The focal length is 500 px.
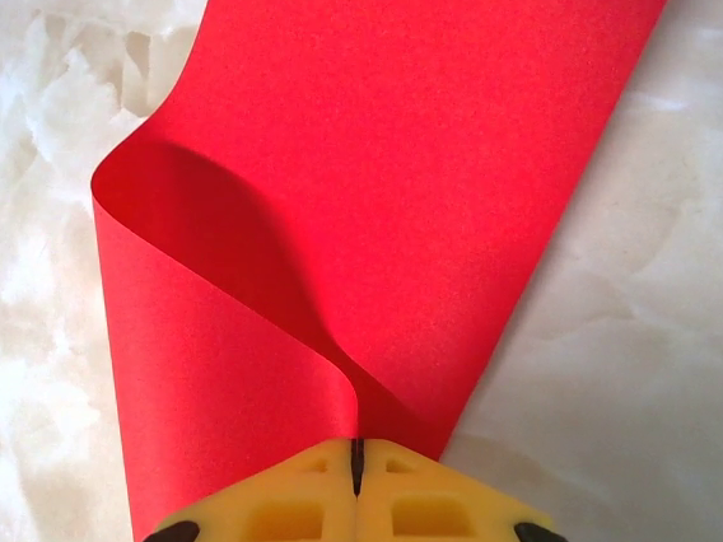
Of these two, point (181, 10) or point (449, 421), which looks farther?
point (181, 10)

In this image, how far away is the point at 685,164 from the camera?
3.17 inches

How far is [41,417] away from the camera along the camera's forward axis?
13.2 centimetres

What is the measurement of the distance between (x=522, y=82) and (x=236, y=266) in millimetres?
64

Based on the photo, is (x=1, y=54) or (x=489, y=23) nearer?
(x=489, y=23)

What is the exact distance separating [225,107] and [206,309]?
47mm

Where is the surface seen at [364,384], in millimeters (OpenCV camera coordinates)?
(1, 22, 94)

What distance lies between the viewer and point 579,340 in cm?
8.4

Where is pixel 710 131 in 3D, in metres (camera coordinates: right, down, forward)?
(0.056, -0.022, 0.080)

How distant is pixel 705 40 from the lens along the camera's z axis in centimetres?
8.1

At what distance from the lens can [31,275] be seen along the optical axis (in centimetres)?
13.9

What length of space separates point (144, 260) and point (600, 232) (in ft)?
0.278

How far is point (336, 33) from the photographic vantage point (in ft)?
0.336

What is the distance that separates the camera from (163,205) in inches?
4.09

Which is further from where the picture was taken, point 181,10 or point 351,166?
point 181,10

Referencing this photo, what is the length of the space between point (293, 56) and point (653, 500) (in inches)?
4.15

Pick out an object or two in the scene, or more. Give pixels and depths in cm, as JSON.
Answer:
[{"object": "paper", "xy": [395, 159], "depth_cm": 9.6}]

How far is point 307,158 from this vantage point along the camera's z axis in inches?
4.07
